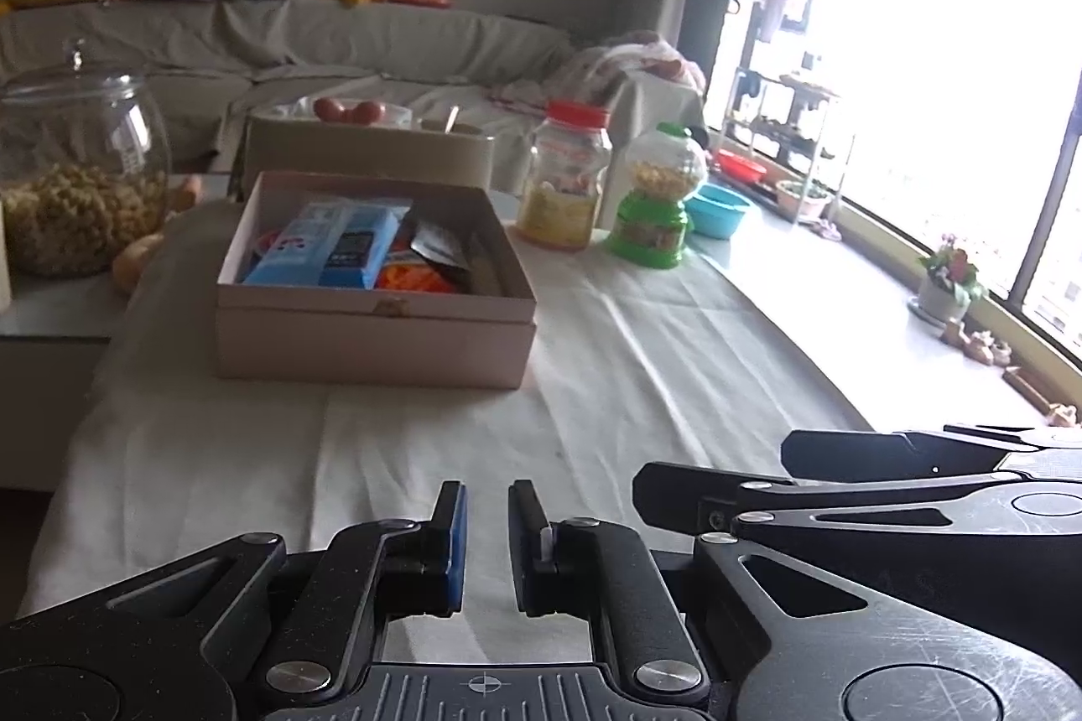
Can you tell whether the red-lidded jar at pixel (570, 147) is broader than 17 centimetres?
nope
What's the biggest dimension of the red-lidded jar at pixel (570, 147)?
14.8 centimetres
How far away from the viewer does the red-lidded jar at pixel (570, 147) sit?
60.3 centimetres
